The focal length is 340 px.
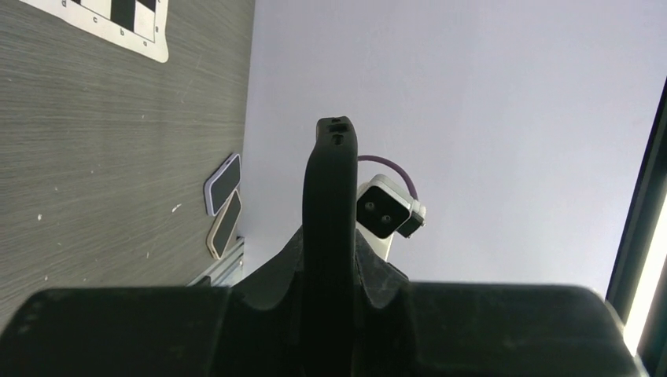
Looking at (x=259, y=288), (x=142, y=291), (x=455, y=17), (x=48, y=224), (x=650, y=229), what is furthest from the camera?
(x=650, y=229)

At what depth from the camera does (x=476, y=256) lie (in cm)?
83.9

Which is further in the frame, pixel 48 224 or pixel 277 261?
pixel 48 224

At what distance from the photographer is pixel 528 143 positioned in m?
0.786

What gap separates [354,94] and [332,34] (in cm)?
14.6

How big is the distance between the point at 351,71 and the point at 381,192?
22.57 inches

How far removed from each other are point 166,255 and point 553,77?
2.853 feet

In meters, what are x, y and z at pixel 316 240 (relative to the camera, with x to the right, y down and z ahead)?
(-0.004, 0.013, 0.084)

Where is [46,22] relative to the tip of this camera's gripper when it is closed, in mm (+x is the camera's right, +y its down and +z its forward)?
(-245, -163, 141)

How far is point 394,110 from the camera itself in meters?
0.795

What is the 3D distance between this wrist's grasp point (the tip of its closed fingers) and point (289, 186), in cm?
70.3

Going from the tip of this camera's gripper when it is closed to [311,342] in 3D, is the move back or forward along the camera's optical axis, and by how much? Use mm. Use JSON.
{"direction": "back", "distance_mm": 66}

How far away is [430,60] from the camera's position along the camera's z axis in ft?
2.532

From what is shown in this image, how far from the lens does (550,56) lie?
75.2 centimetres

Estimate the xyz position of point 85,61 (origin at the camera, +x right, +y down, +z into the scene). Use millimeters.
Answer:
(-248, -128, 335)

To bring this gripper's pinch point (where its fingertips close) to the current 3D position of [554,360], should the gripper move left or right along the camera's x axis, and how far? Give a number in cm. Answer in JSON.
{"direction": "right", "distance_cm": 2.3}

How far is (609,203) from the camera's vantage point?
31.26 inches

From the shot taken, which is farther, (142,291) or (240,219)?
(240,219)

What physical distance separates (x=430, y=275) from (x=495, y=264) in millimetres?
162

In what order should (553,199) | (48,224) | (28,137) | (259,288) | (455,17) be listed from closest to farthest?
(259,288) < (28,137) < (48,224) < (455,17) < (553,199)

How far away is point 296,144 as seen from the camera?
0.825 m

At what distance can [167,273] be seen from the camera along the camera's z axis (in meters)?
0.541

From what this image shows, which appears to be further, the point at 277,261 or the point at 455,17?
the point at 455,17

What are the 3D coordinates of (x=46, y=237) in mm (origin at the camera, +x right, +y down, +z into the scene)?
(-272, 46, 317)

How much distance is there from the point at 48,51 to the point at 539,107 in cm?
86.7

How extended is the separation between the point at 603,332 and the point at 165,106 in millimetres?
535

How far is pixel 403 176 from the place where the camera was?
814mm
